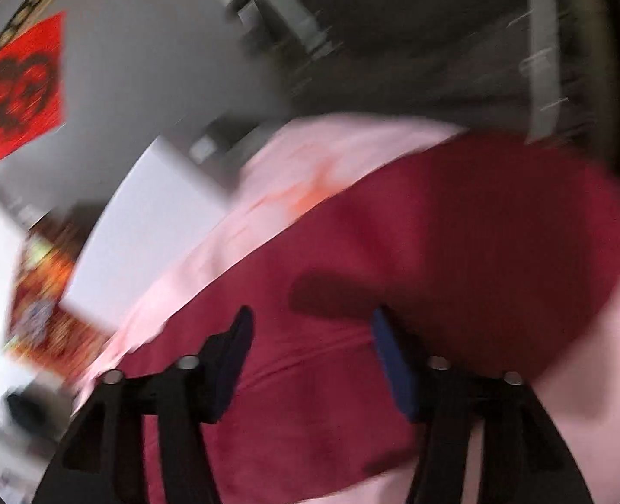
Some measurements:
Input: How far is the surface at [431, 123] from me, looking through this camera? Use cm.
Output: 23.4 centimetres.
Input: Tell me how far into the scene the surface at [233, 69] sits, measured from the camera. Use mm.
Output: 520 millimetres.
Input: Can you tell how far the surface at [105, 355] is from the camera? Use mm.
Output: 389 millimetres.
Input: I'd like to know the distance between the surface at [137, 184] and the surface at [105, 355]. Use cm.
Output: 36.8 centimetres.
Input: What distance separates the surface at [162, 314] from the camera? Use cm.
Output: 31.4 centimetres.
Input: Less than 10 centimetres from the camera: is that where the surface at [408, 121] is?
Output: No.
